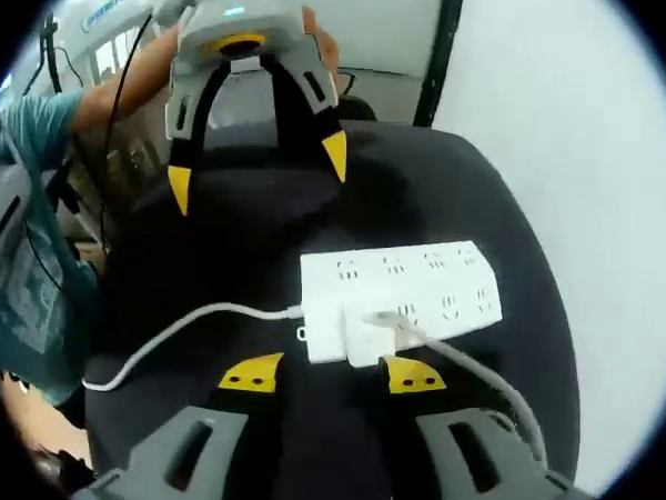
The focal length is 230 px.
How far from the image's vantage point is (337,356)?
176 mm

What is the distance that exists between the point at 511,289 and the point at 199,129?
38.4 centimetres

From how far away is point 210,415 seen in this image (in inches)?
1.97

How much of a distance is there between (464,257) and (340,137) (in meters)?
0.177

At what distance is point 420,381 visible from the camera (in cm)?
7.7

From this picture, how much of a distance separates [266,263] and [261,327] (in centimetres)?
7.0

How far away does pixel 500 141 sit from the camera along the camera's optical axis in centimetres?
36.2

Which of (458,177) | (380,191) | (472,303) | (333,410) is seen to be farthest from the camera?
(458,177)

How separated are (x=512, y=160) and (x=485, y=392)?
414 millimetres

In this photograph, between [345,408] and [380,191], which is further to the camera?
[380,191]

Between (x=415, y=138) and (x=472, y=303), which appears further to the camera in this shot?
(x=415, y=138)

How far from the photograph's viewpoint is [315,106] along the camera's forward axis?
0.154 meters

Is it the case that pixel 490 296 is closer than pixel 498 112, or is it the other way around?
pixel 490 296

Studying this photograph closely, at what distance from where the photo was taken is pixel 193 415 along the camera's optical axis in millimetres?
48

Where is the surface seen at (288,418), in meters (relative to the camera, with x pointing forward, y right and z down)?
(0.163, -0.039, 0.146)

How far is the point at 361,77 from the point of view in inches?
22.31

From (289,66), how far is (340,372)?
0.252m

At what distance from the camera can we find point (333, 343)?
0.584 feet

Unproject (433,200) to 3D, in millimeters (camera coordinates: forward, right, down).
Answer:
(321, 149, -73)

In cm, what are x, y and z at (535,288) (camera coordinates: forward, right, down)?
(24.5, 29.6, 5.7)

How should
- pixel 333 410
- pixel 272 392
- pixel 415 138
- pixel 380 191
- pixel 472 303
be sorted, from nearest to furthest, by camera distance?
pixel 272 392
pixel 333 410
pixel 472 303
pixel 380 191
pixel 415 138

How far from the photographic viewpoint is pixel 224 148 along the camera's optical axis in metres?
0.373

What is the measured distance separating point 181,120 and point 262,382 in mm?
177
